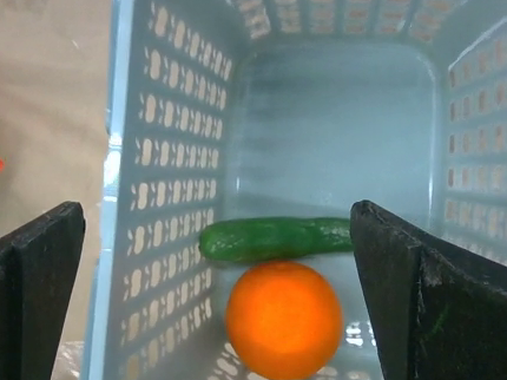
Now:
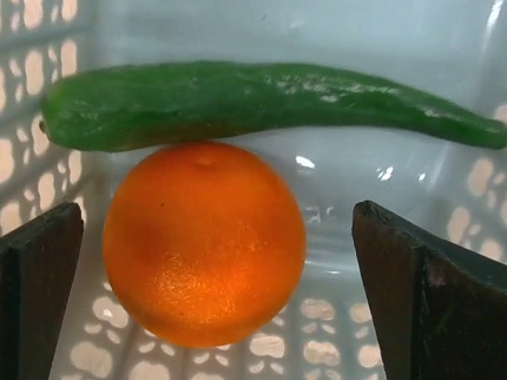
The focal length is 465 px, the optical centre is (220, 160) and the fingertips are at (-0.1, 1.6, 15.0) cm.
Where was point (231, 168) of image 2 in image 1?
[295, 269]
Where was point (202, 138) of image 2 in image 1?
[279, 257]
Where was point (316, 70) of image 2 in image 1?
[339, 220]
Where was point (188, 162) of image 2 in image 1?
[271, 267]
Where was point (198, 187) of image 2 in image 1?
[278, 277]
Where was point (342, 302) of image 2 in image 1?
[375, 373]
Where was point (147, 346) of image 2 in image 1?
out of view
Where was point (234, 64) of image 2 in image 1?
[295, 217]
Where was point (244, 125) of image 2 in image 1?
[302, 250]
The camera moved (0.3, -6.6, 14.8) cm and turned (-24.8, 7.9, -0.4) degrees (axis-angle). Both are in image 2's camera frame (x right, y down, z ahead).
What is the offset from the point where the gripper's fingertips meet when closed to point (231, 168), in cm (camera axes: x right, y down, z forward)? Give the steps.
In image 1: (295, 269)
Lens distortion: small
Corrected for the turn = (295, 269) rotated by (24.8, -7.9, 0.4) degrees = (229, 64)
Shift in y = 64 - 168 = -104 px
Pixels from centre = 64 - 160 = -96 px
Depth = (focal length * move down - pixels from centre * move ahead) / shift = (465 * (-6.6) - (-96) * 14.8) / (-104) = (-3069 - (-1420.8)) / (-104) = -1648.2 / (-104) = 15.8 cm
Right of the camera = (x - centre x) * depth / focal length = (231 - 220) * 15.8 / 465 = 0.4 cm
Down from the camera = (y - centre y) * depth / focal length = (168 - 160) * 15.8 / 465 = 0.3 cm
Offset = (right, down, depth) - fingertips = (0.4, 0.3, 15.8) - (-0.1, 1.6, 15.0) = (0.5, -1.3, 0.8) cm
Between the fingers? no
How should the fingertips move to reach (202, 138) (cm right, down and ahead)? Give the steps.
In image 1: (279, 257)
Lens distortion: small
Corrected for the turn = (279, 257) rotated by (24.8, -7.9, 0.4) degrees = (214, 52)
Shift in y = 52 - 138 = -86 px
Pixels from centre = 52 - 160 = -108 px
Depth = (focal length * move down - pixels from centre * move ahead) / shift = (465 * (-6.6) - (-108) * 14.8) / (-86) = (-3069 - (-1598.4)) / (-86) = -1470.6 / (-86) = 17.1 cm
Right of the camera = (x - centre x) * depth / focal length = (202 - 220) * 17.1 / 465 = -0.7 cm
Down from the camera = (y - centre y) * depth / focal length = (138 - 160) * 17.1 / 465 = -0.8 cm
Offset = (right, down, depth) - fingertips = (-0.7, -0.8, 17.1) - (-0.1, 1.6, 15.0) = (-0.6, -2.4, 2.1) cm
Between the fingers? no
